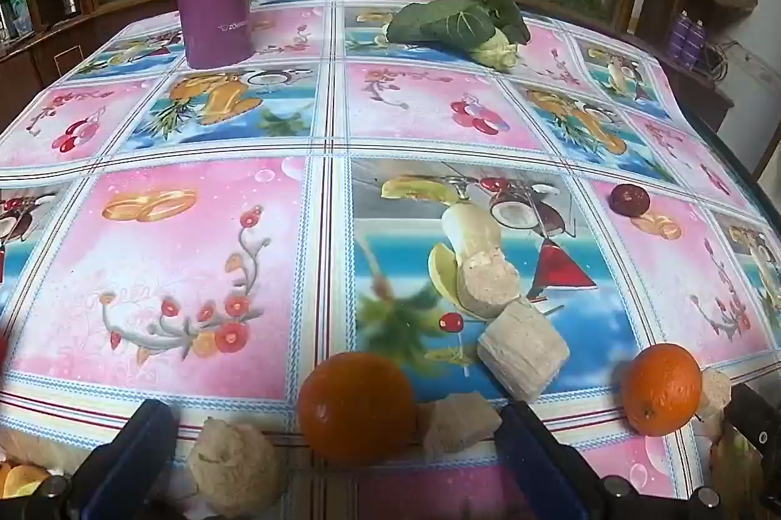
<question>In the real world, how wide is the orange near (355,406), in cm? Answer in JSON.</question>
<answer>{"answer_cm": 3.1}</answer>
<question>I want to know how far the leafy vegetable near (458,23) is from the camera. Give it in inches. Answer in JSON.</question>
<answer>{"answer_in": 10.9}</answer>
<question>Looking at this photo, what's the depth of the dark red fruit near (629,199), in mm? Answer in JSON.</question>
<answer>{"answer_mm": 164}</answer>
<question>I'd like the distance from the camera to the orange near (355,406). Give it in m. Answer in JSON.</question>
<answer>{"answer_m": 0.091}</answer>
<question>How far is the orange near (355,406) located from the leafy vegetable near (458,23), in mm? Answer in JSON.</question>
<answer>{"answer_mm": 350}</answer>
